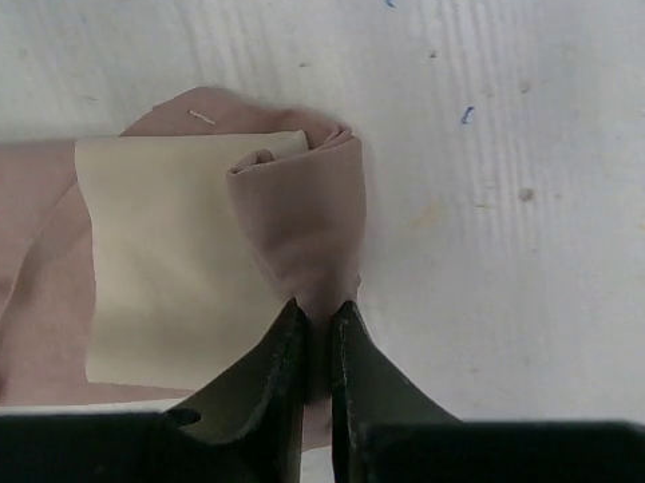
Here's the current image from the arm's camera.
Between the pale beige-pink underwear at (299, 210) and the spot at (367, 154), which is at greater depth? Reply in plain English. Looks like the spot at (367, 154).
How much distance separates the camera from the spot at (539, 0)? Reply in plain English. Around 13.6 centimetres.
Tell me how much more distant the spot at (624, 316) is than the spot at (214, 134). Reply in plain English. Close to 2.2 centimetres.
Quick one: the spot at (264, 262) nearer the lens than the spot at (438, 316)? Yes.
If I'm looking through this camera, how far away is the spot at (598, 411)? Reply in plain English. Roughly 18.0 centimetres.
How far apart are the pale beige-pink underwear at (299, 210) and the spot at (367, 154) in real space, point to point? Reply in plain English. Estimated: 3.6 centimetres.
